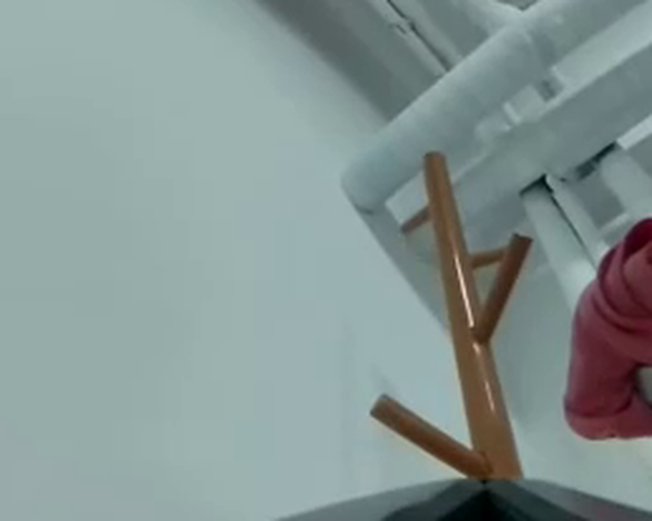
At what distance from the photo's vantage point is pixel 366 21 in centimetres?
147.5

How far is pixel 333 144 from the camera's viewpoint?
2.959ft

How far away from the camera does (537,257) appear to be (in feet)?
2.917

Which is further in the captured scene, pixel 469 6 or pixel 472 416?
pixel 469 6

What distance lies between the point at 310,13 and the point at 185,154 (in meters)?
1.095

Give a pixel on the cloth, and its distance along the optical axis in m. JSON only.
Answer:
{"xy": [633, 341], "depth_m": 0.141}

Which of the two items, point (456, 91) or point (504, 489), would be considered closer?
point (504, 489)

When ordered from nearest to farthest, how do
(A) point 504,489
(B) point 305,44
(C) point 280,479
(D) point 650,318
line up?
(A) point 504,489
(D) point 650,318
(C) point 280,479
(B) point 305,44

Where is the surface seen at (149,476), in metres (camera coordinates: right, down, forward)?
(-0.159, 0.173, 0.304)

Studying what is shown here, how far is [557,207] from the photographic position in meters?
0.695

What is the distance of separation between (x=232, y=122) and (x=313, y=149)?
0.197 m

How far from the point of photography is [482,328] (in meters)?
0.276

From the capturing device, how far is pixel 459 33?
118.8cm

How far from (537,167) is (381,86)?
3.092 ft

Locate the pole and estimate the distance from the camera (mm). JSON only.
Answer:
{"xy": [484, 330], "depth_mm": 274}

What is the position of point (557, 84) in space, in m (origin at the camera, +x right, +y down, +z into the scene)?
(0.526, -0.454, 0.769)

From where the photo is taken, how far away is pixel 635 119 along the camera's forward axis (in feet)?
1.834

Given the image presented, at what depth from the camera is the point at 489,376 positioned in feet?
0.837

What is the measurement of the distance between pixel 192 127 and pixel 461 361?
0.534 metres
